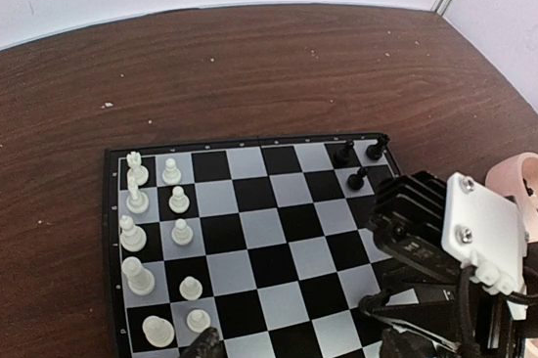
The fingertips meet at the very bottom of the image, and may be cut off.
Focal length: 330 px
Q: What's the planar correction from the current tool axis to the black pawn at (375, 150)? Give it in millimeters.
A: right 74, down 25
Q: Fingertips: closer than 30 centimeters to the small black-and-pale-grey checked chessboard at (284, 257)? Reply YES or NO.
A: YES
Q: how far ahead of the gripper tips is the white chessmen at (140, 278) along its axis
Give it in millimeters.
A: 84
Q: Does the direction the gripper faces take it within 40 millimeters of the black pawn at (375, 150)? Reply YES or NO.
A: NO
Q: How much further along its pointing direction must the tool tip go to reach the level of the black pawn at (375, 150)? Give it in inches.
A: 9.6
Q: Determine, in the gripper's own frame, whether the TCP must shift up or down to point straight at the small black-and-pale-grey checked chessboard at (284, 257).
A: down
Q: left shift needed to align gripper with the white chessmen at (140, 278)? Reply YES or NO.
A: YES
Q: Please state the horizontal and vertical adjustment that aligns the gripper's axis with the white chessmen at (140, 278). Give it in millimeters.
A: left 107, down 55
